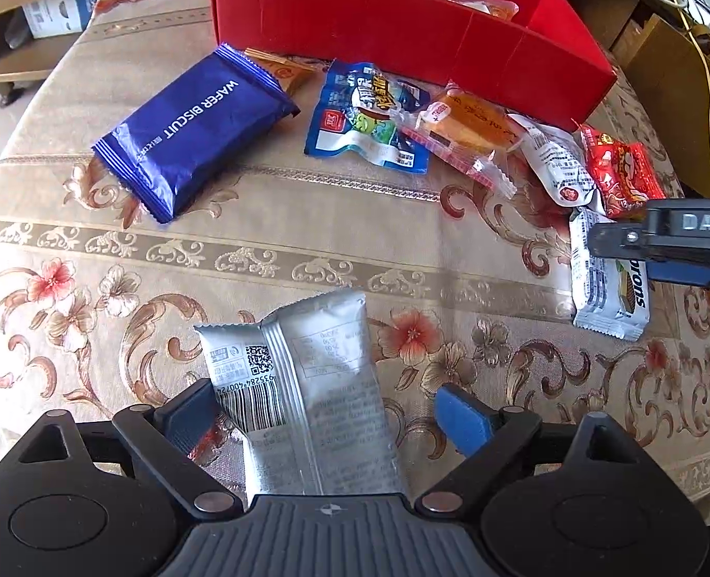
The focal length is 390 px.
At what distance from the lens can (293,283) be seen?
17.4 cm

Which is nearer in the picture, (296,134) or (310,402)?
(310,402)

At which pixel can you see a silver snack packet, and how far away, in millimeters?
(310, 394), 134 millimeters

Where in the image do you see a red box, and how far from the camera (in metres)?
(409, 33), 0.210 metres

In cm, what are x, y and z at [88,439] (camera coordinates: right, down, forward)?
(-6.7, 3.8, 7.6)

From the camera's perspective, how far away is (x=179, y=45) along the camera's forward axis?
23.0cm

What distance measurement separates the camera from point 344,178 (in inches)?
7.88

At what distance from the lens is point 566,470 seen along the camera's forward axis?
6.4 centimetres

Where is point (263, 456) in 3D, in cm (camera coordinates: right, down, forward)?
(-3.2, 6.0, 12.6)

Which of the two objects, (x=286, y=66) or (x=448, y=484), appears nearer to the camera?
(x=448, y=484)

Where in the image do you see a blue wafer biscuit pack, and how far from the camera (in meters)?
[197, 131], 0.179 meters

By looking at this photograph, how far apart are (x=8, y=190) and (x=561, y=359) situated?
0.343 m

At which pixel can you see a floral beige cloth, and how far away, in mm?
(279,239), 181 mm

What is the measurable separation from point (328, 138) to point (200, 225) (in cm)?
8.3

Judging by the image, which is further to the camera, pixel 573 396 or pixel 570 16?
pixel 570 16

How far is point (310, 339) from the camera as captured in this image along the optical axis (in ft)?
0.459

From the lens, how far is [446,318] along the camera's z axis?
18.1cm

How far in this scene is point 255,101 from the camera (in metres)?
0.188

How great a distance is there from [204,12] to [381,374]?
0.324 metres

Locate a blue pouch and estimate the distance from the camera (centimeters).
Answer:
[362,115], 20.2 centimeters

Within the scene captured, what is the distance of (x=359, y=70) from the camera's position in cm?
22.4

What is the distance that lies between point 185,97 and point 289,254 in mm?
112
